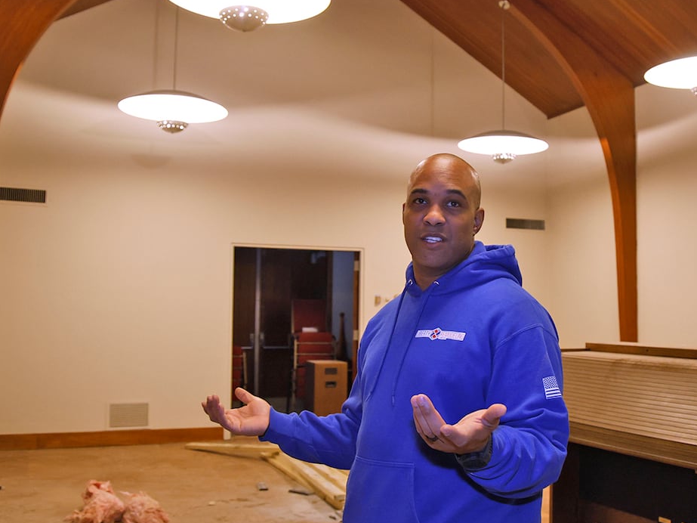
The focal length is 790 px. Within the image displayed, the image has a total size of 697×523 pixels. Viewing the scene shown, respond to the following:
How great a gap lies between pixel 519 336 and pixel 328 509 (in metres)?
4.90

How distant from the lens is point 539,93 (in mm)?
10230

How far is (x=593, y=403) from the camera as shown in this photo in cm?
362

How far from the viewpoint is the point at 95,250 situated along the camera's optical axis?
8.93 m

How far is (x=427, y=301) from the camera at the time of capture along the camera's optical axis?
1801 mm

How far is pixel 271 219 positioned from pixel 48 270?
2494 mm

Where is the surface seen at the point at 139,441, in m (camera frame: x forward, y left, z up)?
(8.98, 2.29, -1.99)

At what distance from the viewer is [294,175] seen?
969cm

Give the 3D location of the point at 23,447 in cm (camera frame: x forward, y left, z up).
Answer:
(862, 339, -195)

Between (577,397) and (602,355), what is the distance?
322mm

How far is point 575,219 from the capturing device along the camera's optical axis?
10141 millimetres

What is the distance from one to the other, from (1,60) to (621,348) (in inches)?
208

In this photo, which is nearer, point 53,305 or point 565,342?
point 53,305

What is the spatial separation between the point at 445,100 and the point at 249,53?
2580mm

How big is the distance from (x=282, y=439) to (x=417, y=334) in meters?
0.44

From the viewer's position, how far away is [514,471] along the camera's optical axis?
1418 mm

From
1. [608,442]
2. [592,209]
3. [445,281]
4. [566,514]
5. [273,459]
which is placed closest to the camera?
[445,281]

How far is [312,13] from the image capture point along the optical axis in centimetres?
539

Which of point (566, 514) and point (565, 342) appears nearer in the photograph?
point (566, 514)

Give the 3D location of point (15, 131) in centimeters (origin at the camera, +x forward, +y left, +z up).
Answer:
(866, 349, 137)

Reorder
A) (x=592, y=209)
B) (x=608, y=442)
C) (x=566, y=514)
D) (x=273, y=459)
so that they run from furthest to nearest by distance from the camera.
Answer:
(x=592, y=209) → (x=273, y=459) → (x=566, y=514) → (x=608, y=442)

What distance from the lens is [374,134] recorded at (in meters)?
9.97

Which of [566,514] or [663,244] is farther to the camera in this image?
[663,244]
